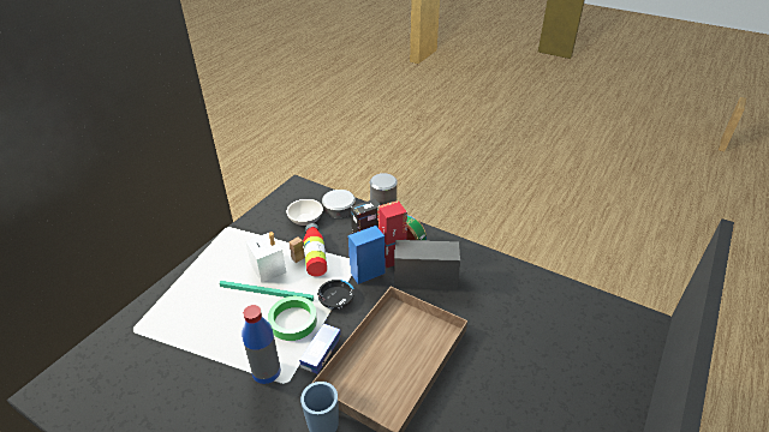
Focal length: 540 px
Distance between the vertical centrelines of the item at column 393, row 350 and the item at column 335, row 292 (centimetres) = 19.8
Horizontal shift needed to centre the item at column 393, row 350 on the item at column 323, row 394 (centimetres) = 18.0
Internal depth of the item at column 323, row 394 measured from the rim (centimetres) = 8.2
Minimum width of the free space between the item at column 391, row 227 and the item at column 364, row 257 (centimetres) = 1.3
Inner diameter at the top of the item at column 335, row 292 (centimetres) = 6.9
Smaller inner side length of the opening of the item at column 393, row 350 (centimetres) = 17.5
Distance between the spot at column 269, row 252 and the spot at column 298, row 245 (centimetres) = 7.6
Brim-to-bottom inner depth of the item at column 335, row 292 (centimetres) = 1.4
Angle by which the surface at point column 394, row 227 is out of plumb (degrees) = 0
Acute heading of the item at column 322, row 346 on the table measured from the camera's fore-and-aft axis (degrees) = 24
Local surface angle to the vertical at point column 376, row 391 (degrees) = 90
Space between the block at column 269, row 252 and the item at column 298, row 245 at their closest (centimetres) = 2.7
